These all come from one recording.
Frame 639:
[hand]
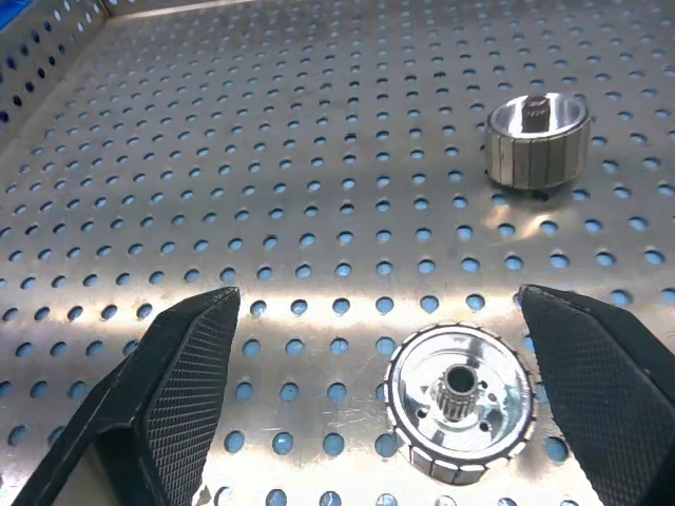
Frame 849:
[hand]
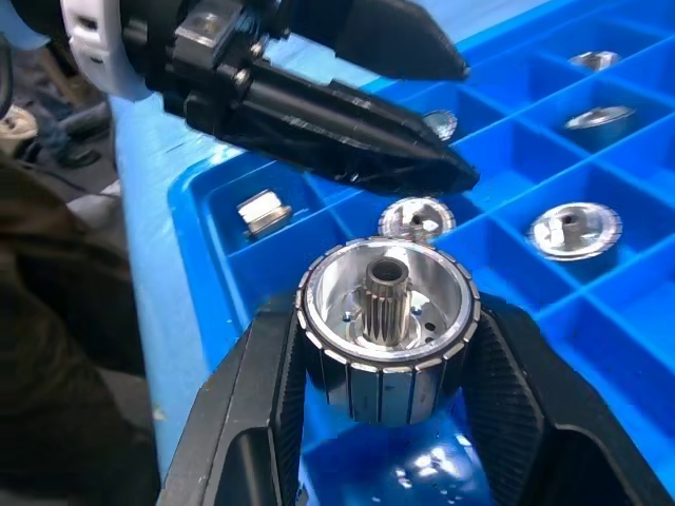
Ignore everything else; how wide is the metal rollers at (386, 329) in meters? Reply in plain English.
0.034 m, roughly.
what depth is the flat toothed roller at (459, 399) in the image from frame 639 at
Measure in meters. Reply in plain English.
Depth: 0.103 m.
